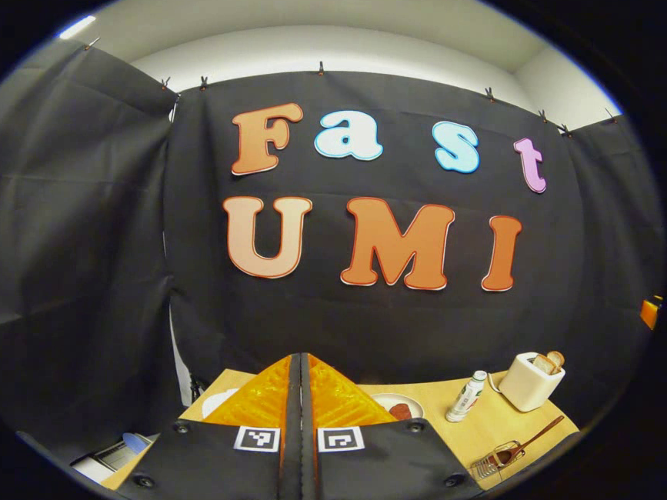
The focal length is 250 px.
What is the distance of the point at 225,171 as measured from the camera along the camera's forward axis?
0.794 m

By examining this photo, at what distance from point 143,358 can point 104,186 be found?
0.725 meters

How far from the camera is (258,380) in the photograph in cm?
10.7

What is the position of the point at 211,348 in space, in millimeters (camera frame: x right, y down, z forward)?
(-507, 482, 870)

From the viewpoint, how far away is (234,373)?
2.237 feet

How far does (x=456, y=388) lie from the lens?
634mm

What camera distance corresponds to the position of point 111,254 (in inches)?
21.55

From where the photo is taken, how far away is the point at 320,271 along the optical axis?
77.9cm

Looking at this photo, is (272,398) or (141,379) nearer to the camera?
(272,398)

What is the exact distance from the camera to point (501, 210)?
2.380ft

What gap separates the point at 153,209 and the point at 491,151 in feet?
4.366

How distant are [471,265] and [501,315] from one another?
26.9cm

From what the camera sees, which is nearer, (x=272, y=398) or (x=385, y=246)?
(x=272, y=398)

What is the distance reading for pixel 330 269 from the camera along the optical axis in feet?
2.547

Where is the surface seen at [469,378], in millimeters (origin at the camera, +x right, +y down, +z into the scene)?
(522, 521, 682)

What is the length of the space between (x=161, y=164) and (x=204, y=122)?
269mm

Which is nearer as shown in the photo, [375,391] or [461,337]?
[375,391]

